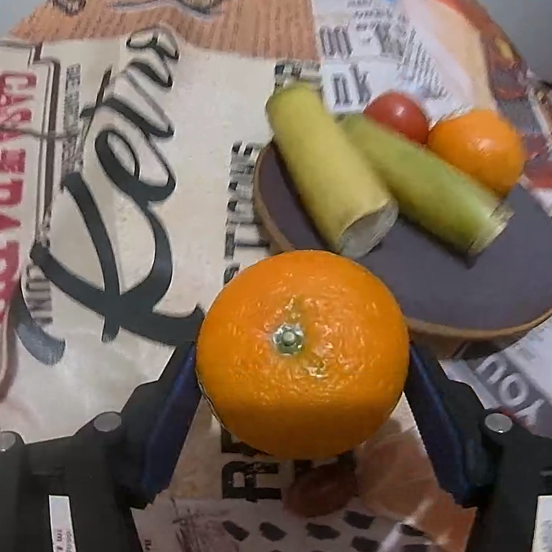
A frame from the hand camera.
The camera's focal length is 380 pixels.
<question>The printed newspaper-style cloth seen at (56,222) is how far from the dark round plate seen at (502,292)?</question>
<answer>approx. 23.1 cm</answer>
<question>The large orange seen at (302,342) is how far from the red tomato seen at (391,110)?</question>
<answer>approx. 18.4 cm</answer>
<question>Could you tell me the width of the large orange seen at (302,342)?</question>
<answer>approx. 5.8 cm</answer>
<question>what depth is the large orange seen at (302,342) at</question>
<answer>approx. 9.3 cm</answer>
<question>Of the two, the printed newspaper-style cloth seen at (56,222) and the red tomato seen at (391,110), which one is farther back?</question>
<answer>the red tomato</answer>
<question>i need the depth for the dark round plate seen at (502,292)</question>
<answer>approx. 18.2 cm</answer>
